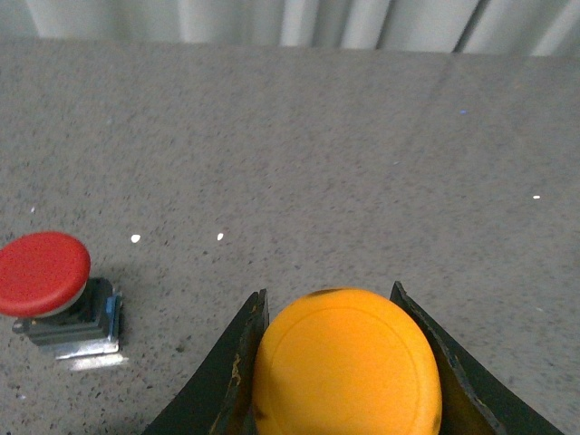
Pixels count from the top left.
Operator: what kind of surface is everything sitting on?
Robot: it's a plain grey surface with light speckles scattered over it.
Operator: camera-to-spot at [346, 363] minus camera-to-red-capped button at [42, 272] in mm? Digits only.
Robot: -66
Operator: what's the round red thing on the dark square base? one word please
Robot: button
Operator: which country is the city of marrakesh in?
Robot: morocco
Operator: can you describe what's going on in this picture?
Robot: a round, shiny orange object sits at the bottom of the view, between the dark fingers of a gripper. off to the left there's a red-topped piece on a dark square base. the rest is mostly an empty speckled grey surface, with a paler area past its far edge.
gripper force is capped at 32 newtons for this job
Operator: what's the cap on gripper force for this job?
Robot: the gripper force is capped at 32 newtons.
